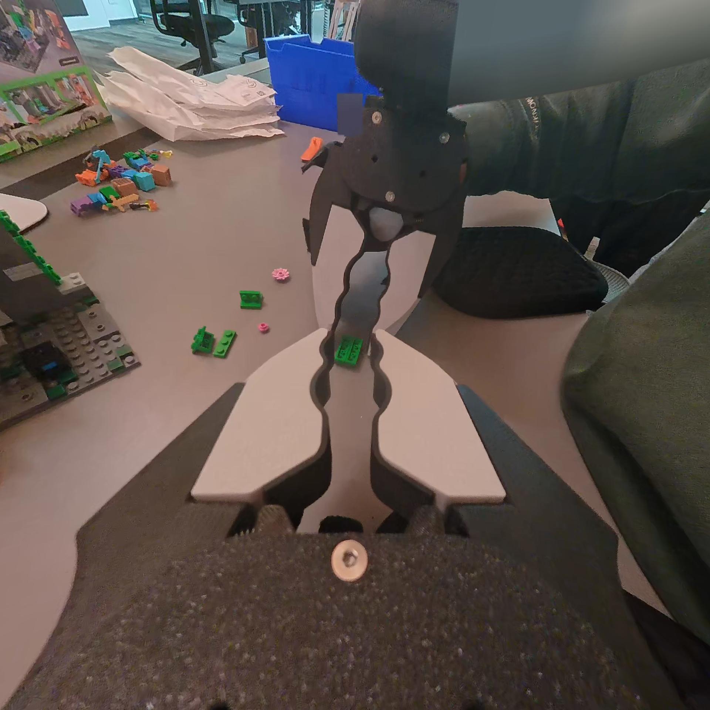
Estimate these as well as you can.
[request] In terms of depth, which comes first from the camera: the spot at pixel 321,391 or the spot at pixel 458,155?
[reply] spot at pixel 321,391
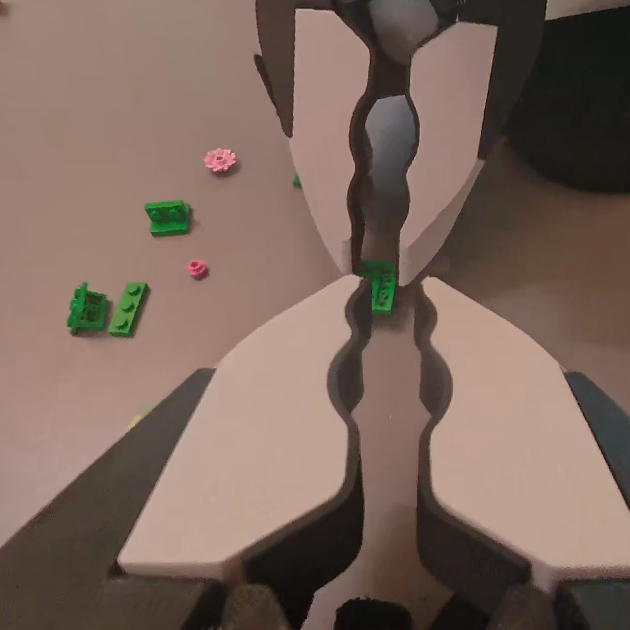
[request] In terms of depth, which comes first from the camera: the spot at pixel 330,178 or the spot at pixel 495,245?
[reply] spot at pixel 330,178
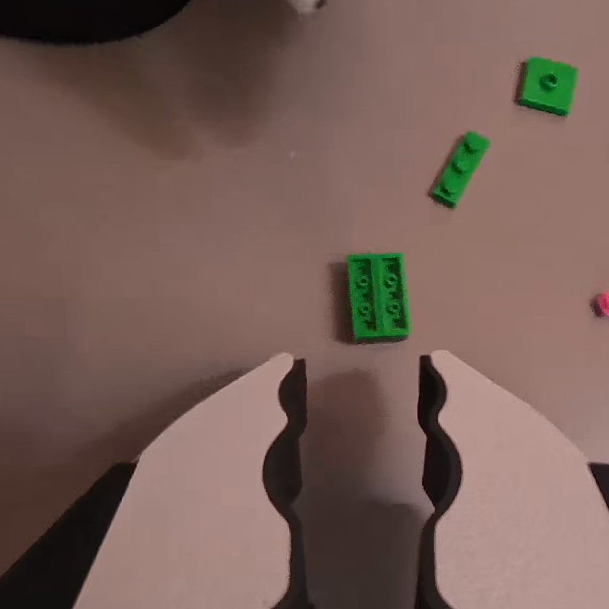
[request] In terms of depth, which comes first from the camera: the spot at pixel 117,91 or the spot at pixel 237,491?
[reply] spot at pixel 237,491
